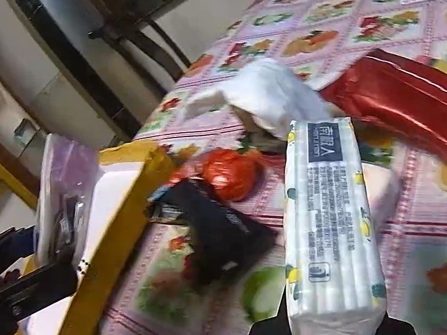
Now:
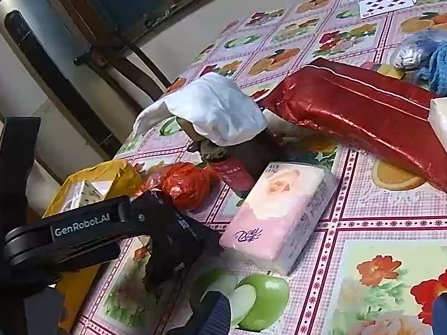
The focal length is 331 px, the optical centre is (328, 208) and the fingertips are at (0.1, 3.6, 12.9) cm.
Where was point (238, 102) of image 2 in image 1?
[302, 93]
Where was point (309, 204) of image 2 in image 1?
[378, 207]
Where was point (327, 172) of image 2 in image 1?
[391, 172]
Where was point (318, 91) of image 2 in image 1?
[383, 87]
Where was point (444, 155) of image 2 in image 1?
out of view
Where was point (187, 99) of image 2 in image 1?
[249, 88]
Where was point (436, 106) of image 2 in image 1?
out of view
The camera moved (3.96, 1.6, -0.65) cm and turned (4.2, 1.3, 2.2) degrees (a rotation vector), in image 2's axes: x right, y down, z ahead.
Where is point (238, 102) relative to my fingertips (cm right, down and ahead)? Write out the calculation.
Match in image 1: (302, 93)
Lens distortion: too large to triangulate
Depth by eye ~ 21.7 cm
Right of the camera ~ -6.3 cm
Down from the camera ~ -7.4 cm
From the fingertips = (right, down, depth) - fingertips = (-6.3, -7.4, 21.7) - (0.1, 3.6, 12.9) = (-6.4, -11.0, 8.8) cm
Would the fingertips close on that exact spot? no
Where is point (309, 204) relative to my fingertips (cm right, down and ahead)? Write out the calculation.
Match in image 1: (378, 207)
Lens distortion: small
Without the rotation = (378, 207) rotated by (-4.2, -1.3, -2.2) degrees = (371, 229)
Parallax in x = 371 - 309 = 62 px
Pixels from centre = 371 - 328 = 43 px
Depth = (focal length * move right - pixels from centre * move ahead) / parallax = (331 * 3.96 - 43 * (-0.65)) / 62 = (1310.76 - (-27.95)) / 62 = 1338.71 / 62 = 21.6 cm
Right of the camera = (x - centre x) * depth / focal length = (309 - 328) * 21.6 / 331 = -1.2 cm
Down from the camera = (y - centre y) * depth / focal length = (204 - 208) * 21.6 / 331 = -0.3 cm
From the fingertips = (right, down, depth) - fingertips = (-1.2, -0.3, 21.6) - (0.1, 3.6, 12.9) = (-1.3, -3.9, 8.7) cm
Would the fingertips close on that exact spot? no
